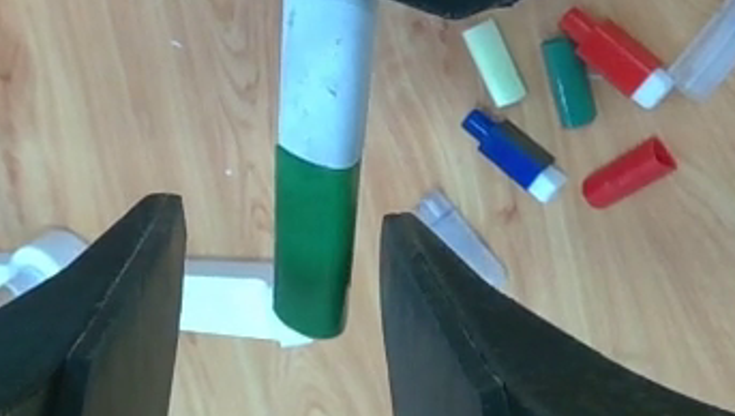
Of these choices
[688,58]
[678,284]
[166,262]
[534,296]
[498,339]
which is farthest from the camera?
[534,296]

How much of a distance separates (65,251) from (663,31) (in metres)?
0.335

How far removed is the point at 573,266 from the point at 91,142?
0.858 ft

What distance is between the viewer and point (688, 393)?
343 millimetres

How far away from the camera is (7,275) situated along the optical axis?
528 mm

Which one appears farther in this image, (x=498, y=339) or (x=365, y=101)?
(x=365, y=101)

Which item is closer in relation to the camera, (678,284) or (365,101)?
(365,101)

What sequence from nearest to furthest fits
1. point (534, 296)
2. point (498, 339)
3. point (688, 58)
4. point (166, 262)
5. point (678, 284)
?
1. point (498, 339)
2. point (166, 262)
3. point (688, 58)
4. point (678, 284)
5. point (534, 296)

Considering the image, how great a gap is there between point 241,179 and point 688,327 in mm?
200

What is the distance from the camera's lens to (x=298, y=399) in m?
0.455

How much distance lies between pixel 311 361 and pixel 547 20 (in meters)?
0.202

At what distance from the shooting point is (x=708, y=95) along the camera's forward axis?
29.9 centimetres

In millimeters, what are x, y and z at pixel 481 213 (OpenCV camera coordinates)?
(43, 1, 364)

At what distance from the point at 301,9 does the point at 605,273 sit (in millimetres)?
250

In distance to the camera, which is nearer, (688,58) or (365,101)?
(365,101)

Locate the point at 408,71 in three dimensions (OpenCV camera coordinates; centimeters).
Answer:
(1.5, -5.3, 35.9)

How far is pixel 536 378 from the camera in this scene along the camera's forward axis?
0.273 ft

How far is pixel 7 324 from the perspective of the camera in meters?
0.093

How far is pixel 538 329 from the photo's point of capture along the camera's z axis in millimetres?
98

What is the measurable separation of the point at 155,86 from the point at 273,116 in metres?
0.072

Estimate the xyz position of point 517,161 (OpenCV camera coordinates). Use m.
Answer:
(0.052, -0.017, 0.333)

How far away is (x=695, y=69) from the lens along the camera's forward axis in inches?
11.55

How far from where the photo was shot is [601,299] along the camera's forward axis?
349 mm
